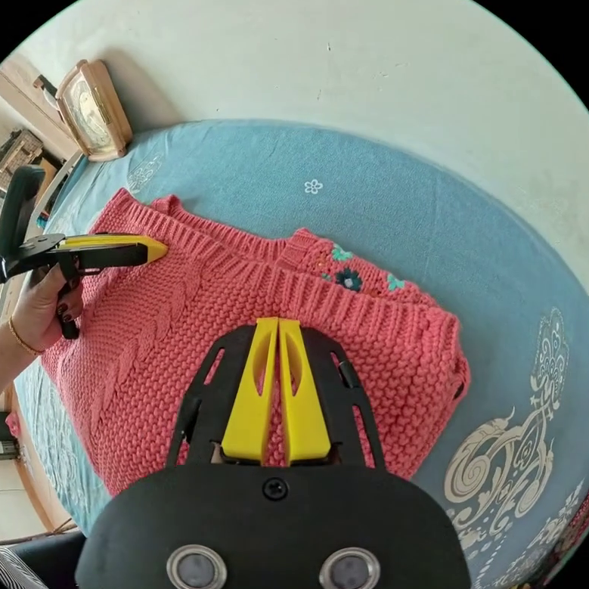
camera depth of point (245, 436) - 5.5 centimetres
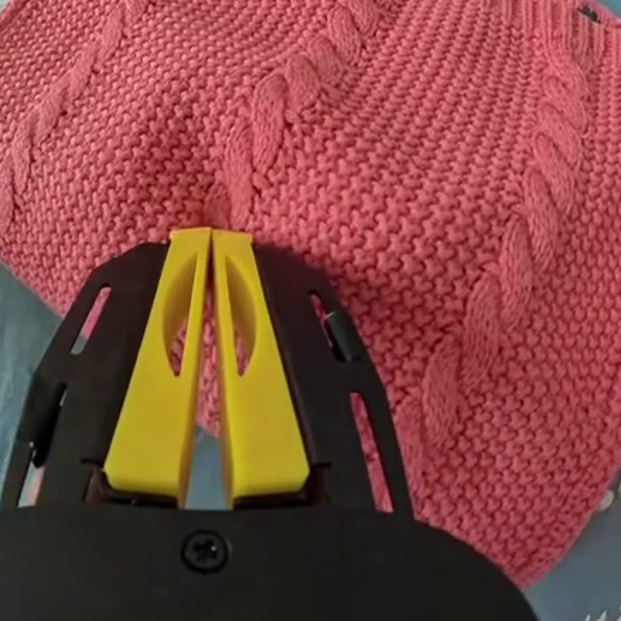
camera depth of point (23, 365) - 26.6 centimetres
